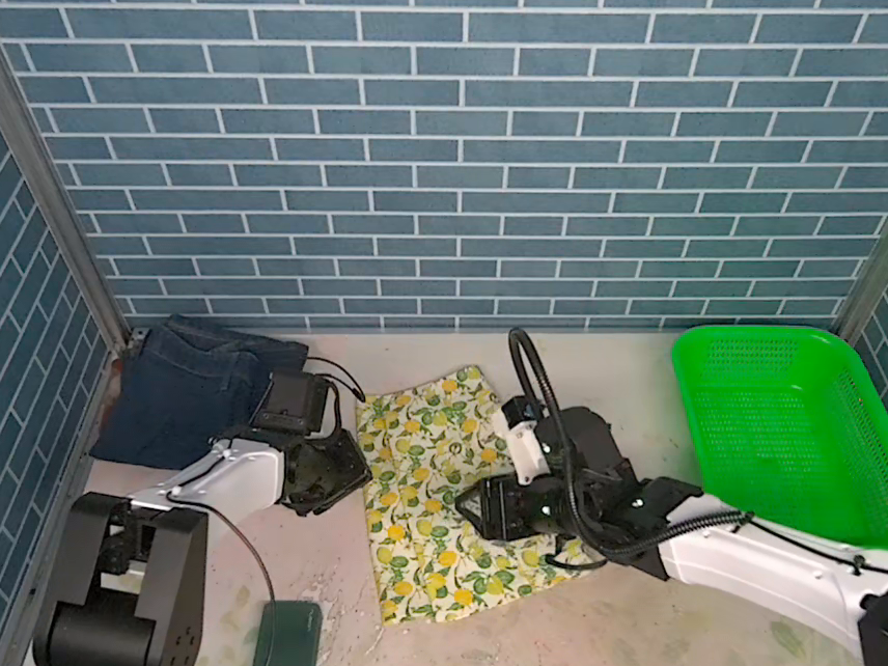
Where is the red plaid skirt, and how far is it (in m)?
(118, 365), 1.120 m
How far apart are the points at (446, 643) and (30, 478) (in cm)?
59.9
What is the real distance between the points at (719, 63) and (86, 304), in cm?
97.3
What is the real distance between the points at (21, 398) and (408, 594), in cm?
56.9
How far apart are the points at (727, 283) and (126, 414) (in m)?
0.932
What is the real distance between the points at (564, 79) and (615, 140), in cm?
11.2
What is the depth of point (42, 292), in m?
1.064
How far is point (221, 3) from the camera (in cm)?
88.2
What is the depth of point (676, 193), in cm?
108.4
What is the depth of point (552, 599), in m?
0.943
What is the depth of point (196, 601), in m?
0.542
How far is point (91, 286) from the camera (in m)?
1.176
